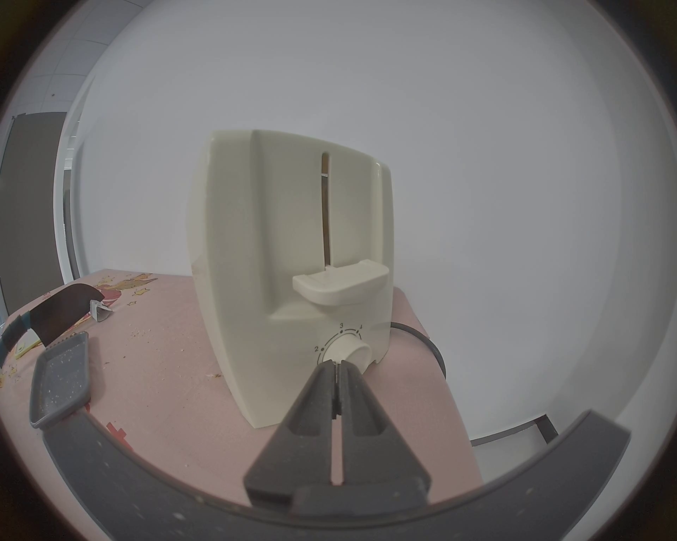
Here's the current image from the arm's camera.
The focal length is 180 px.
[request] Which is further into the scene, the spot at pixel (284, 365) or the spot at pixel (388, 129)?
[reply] That would be the spot at pixel (388, 129).
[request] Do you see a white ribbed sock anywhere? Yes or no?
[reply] No
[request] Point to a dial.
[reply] (343, 347)
